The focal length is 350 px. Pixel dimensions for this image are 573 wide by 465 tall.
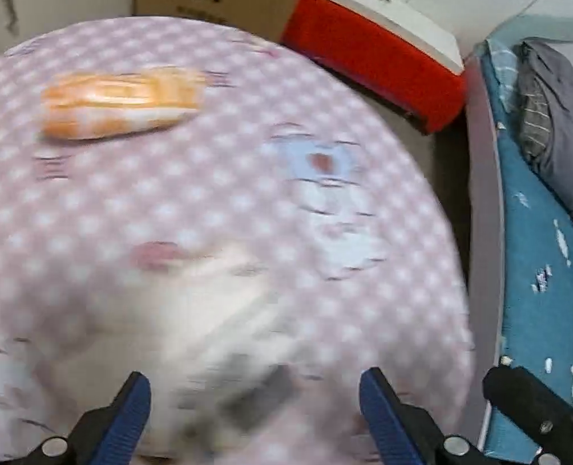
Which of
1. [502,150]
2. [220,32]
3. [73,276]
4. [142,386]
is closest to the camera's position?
[142,386]

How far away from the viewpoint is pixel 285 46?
1.276m

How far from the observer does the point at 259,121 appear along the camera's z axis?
284mm

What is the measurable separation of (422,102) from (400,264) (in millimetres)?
1281

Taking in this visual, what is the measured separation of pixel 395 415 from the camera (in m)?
0.084

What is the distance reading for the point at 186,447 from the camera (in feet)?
0.549

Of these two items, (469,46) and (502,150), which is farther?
(469,46)

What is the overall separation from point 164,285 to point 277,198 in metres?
0.108

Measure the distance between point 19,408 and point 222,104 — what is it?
273mm

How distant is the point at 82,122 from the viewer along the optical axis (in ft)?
0.656

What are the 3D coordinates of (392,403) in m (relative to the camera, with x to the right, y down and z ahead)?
(0.032, 0.048, 0.089)

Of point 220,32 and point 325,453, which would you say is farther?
point 220,32

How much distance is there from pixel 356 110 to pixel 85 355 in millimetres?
312

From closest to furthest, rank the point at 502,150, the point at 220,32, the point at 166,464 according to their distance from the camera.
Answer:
the point at 166,464, the point at 220,32, the point at 502,150

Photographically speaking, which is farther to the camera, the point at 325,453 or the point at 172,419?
the point at 325,453

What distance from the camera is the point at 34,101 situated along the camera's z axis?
0.223 metres

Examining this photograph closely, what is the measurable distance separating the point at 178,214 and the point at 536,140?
118.9 cm

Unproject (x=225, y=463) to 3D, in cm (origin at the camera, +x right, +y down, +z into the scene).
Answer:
(-3.6, 14.3, 18.2)

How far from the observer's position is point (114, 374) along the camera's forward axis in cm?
17.1

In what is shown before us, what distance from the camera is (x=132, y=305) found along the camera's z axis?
186mm

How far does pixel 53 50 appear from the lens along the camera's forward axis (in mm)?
246

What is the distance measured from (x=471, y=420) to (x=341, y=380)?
26.52 inches

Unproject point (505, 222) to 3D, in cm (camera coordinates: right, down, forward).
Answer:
(62.8, -5.2, 86.8)
